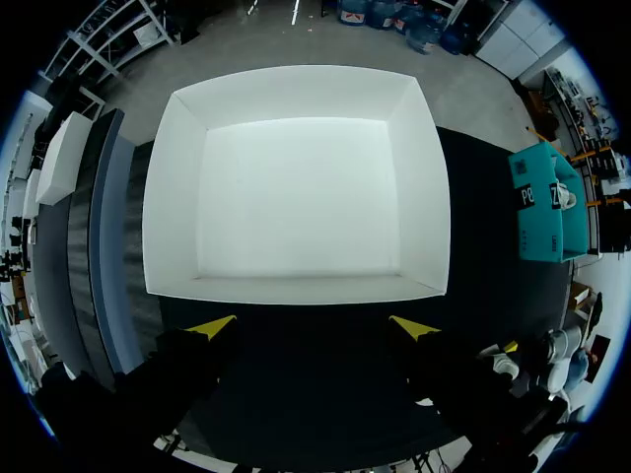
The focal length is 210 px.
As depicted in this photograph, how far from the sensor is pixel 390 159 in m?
0.35

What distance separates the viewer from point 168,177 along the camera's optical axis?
24.8 centimetres

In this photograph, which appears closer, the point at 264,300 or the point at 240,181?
the point at 264,300

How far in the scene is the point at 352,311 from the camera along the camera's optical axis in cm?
34.8

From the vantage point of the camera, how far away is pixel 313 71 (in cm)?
22.2

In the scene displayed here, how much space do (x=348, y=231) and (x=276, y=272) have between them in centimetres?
14.0

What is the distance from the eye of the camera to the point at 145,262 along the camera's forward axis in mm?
201

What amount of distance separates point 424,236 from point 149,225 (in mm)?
375

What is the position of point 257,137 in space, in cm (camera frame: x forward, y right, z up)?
(34.7, -10.5, 19.6)

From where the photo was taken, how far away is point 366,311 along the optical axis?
34.8 cm

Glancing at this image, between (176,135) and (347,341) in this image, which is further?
(347,341)

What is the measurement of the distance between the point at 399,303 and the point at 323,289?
0.564 feet

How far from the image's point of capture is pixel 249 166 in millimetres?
347

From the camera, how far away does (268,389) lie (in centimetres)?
34.4

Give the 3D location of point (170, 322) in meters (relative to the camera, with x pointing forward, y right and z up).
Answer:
(0.344, -0.308, -0.174)

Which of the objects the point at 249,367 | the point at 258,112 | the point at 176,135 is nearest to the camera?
the point at 176,135

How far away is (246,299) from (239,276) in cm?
13.7
